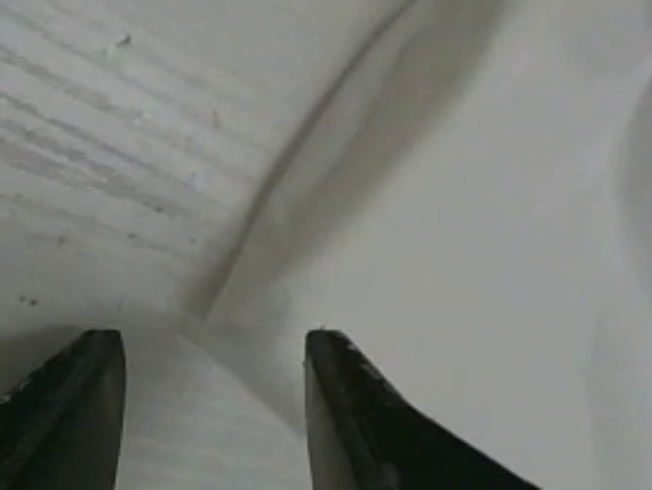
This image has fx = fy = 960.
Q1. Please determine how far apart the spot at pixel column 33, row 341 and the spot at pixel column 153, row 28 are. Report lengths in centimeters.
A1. Around 5.2 cm.

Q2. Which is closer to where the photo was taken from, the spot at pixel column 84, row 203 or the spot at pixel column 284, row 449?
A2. The spot at pixel column 84, row 203.

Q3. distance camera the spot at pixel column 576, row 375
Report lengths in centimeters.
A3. Around 24.2 cm.

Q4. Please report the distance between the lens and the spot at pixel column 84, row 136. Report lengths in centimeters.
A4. Around 14.4 cm.

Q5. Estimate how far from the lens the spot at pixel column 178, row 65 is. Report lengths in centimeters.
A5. Around 15.4 cm.

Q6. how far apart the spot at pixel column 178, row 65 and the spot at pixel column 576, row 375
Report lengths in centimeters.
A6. Around 13.7 cm.

